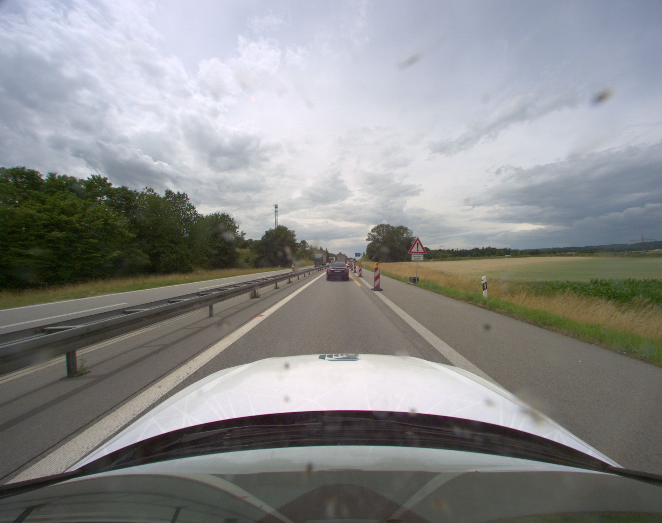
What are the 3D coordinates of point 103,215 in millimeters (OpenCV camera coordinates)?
(-30975, -5933, 33098)

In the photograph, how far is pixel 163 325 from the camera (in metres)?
7.05

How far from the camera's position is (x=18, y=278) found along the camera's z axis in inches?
1000

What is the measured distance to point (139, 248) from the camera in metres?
38.8

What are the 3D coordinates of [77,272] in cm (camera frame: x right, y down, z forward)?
(-2956, 136, 2831)

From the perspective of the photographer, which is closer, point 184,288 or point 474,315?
point 474,315

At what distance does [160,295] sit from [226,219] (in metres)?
60.1

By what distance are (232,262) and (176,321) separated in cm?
6186

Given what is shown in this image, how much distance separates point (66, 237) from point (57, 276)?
194 inches

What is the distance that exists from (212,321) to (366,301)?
5.20 metres

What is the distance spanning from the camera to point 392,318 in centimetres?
654

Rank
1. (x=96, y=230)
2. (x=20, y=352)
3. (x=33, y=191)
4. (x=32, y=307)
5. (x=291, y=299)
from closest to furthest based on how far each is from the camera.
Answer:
(x=20, y=352) → (x=291, y=299) → (x=32, y=307) → (x=96, y=230) → (x=33, y=191)

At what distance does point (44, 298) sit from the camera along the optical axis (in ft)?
45.0

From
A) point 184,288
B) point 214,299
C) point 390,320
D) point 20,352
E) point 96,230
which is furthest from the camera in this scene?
point 96,230

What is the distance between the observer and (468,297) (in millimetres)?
9098

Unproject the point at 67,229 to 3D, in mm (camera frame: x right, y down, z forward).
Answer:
(-30505, -3415, 28168)

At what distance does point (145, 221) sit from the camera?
128 feet

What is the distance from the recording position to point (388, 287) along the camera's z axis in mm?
14409

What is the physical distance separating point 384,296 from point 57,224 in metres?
38.6

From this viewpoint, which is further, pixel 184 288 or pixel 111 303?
pixel 184 288

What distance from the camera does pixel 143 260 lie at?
35.4 meters

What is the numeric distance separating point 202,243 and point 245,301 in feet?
157

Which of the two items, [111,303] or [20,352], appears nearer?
[20,352]
